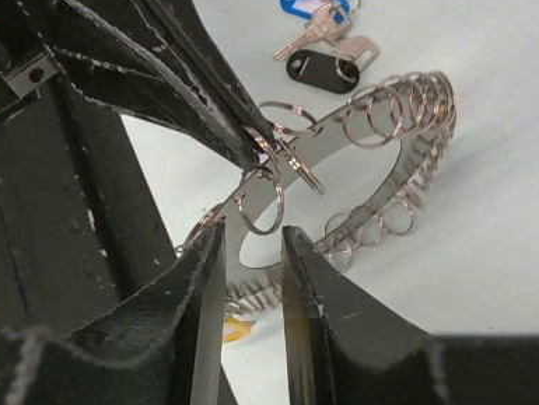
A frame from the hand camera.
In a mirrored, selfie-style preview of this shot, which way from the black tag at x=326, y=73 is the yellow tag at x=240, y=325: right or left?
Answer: right
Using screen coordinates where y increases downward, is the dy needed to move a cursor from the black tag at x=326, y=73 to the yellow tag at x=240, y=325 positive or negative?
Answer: positive
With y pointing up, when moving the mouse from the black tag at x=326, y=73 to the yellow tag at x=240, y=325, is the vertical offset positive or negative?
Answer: negative
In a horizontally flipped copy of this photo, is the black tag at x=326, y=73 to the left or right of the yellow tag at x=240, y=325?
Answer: left
